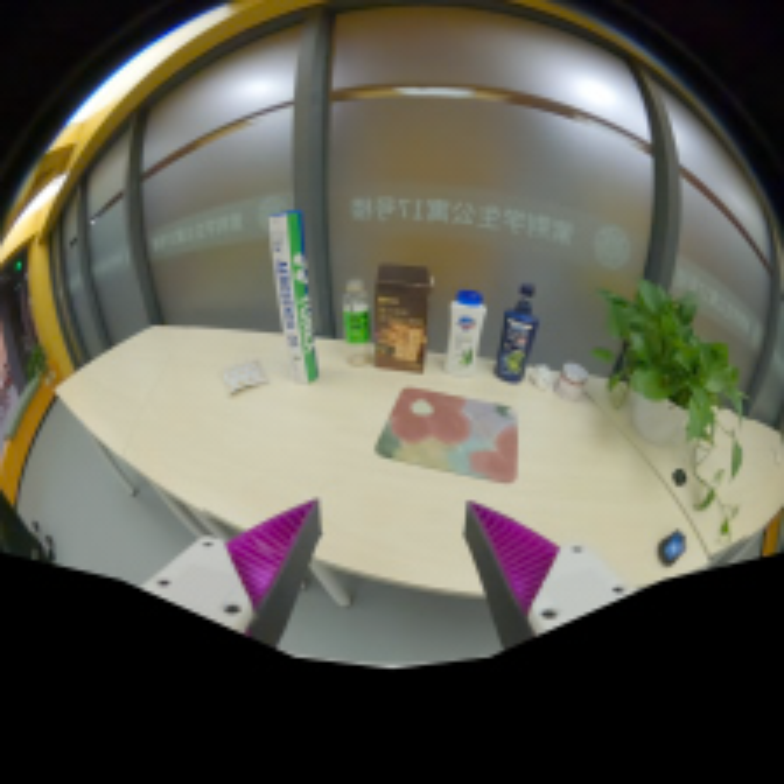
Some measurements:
Input: I need to know which of the green bottle at (355, 323) and the long pale table at (211, 439) is farther from the camera.
Output: green bottle
Input: Give me the width of the brown box at (404, 316), please. Use cm.
Output: 10.9
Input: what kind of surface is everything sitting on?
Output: the things are on a light wood-coloured table in front of frosted glass panels.
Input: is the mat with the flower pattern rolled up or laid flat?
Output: it's laid out flat.
Input: Which of these two is further from the camera: the tall green-and-white box at (295, 299), the white bottle at (467, 334)?
Output: white bottle
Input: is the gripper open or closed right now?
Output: it's open
